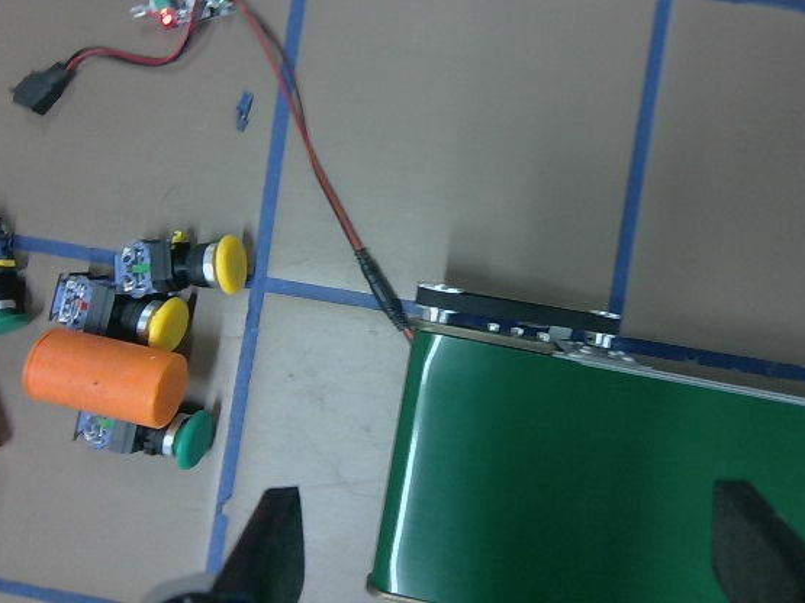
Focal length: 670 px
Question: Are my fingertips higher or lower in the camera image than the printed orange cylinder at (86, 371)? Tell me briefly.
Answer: In the camera image, the fingertips appear lower than the printed orange cylinder at (86, 371).

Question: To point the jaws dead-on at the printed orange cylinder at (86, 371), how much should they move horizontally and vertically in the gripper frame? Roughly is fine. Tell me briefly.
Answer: It's 23cm left and 4cm down in the gripper's frame.

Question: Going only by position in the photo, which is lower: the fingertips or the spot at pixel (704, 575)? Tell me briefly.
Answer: The spot at pixel (704, 575) is lower in the photo.

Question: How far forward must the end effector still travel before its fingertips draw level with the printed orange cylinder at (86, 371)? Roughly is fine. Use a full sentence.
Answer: The along-axis distance from the fingertips to the printed orange cylinder at (86, 371) works out to 23cm.

